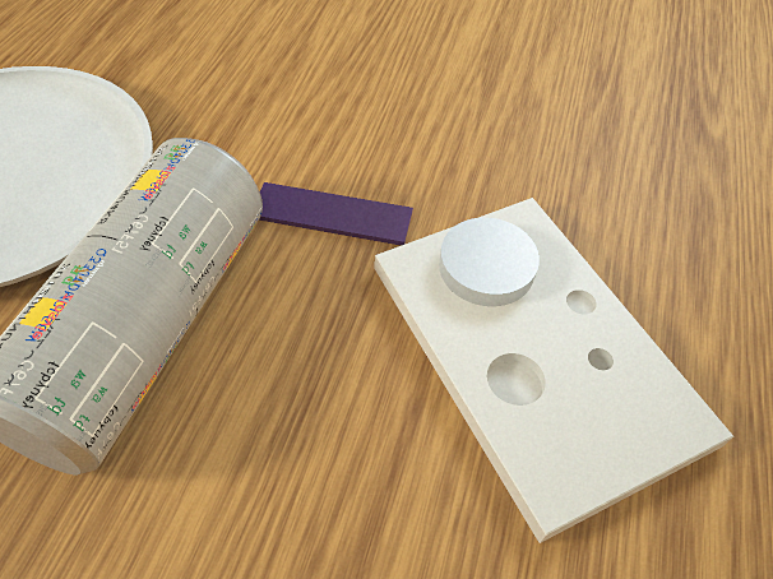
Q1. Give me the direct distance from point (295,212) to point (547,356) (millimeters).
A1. 135 mm.

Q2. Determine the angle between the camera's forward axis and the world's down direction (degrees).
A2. 36 deg.

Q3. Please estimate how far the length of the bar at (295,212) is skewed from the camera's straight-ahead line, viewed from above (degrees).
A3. 81 deg.

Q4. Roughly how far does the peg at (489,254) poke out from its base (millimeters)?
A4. 9 mm.

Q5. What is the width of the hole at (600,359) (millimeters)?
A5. 10 mm.

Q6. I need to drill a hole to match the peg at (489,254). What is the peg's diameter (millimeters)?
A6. 42 mm.

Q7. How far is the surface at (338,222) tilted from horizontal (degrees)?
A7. 1 deg.

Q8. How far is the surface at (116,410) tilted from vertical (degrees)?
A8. 8 deg.

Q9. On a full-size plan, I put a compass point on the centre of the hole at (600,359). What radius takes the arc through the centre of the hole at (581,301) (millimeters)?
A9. 28 mm.

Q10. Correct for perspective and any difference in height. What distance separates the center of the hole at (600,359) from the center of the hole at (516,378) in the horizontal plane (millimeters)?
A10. 36 mm.

